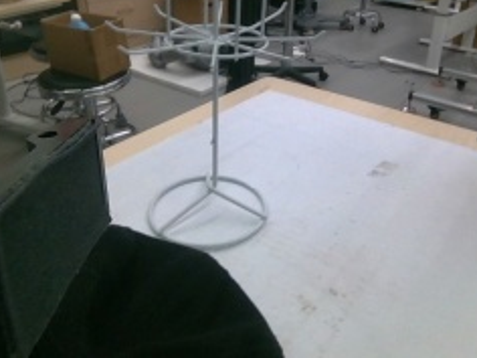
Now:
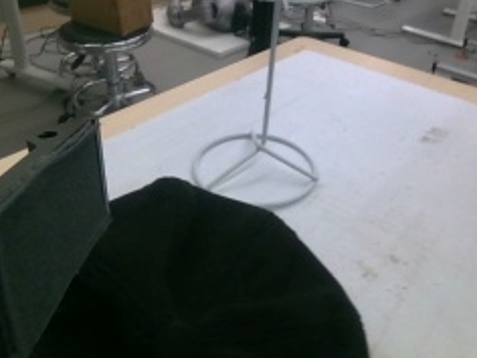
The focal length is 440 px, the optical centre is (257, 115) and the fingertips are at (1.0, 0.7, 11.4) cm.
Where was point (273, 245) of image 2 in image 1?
[202, 285]
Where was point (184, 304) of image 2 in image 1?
[105, 345]
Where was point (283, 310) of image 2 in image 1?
[201, 346]
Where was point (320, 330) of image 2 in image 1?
out of view
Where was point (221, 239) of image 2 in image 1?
[151, 282]
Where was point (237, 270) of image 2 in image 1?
[164, 310]
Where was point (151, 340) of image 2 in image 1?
out of view
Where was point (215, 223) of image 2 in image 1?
[148, 266]
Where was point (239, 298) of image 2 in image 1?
[162, 337]
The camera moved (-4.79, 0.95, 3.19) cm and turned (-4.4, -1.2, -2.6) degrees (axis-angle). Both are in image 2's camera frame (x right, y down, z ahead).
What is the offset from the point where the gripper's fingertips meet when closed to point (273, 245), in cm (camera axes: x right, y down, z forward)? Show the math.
In image 1: (202, 285)
Lens distortion: small
With the camera's turn undone = (202, 285) rotated by (4.4, 1.2, 2.6) degrees = (206, 244)
Disparity in x = 206 - 273 = -67 px
Pixels from centre = 206 - 257 = -51 px
Depth = (focal length · move right - pixels from centre · move ahead) / disparity = (440 · (-4.79) - (-51) · 3.19) / (-67) = (-2107.6 - (-162.69)) / (-67) = -1944.91 / (-67) = 29.0 cm
Right of the camera = (x - centre x) · depth / focal length = (273 - 257) · 29.0 / 440 = 1.1 cm
Down from the camera = (y - centre y) · depth / focal length = (245 - 115) · 29.0 / 440 = 8.6 cm
Offset = (right, down, depth) - fingertips = (1.1, 8.6, 29.0) - (1.0, 0.7, 11.4) = (0.1, 7.9, 17.6) cm
Between the fingers? no
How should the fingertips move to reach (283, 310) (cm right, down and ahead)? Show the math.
In image 1: (201, 346)
Lens distortion: small
With the camera's turn undone = (201, 346) rotated by (4.4, 1.2, 2.6) degrees = (203, 302)
Disparity in x = 203 - 283 = -80 px
Pixels from centre = 203 - 257 = -54 px
Depth = (focal length · move right - pixels from centre · move ahead) / disparity = (440 · (-4.79) - (-54) · 3.19) / (-80) = (-2107.6 - (-172.26)) / (-80) = -1935.34 / (-80) = 24.2 cm
Right of the camera = (x - centre x) · depth / focal length = (283 - 257) · 24.2 / 440 = 1.4 cm
Down from the camera = (y - centre y) · depth / focal length = (310 - 115) · 24.2 / 440 = 10.7 cm
Offset = (right, down, depth) - fingertips = (1.4, 10.7, 24.2) - (1.0, 0.7, 11.4) = (0.4, 10.0, 12.8) cm
Between the fingers? no
